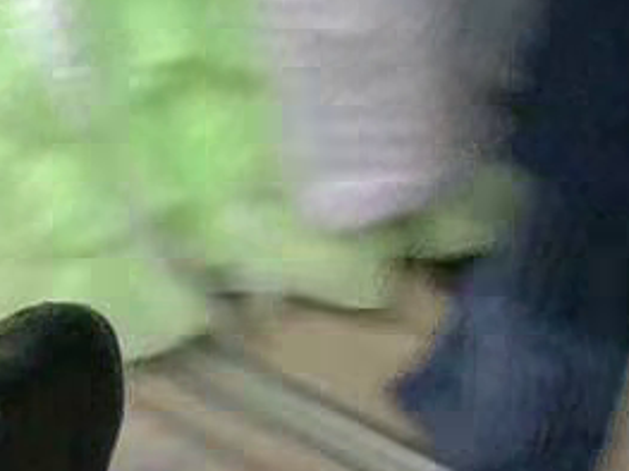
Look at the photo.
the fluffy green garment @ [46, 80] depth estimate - 54.1 cm
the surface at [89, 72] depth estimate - 53.9 cm
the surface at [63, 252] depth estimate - 63.1 cm
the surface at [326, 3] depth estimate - 46.7 cm
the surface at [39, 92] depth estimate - 54.8 cm
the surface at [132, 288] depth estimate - 66.2 cm
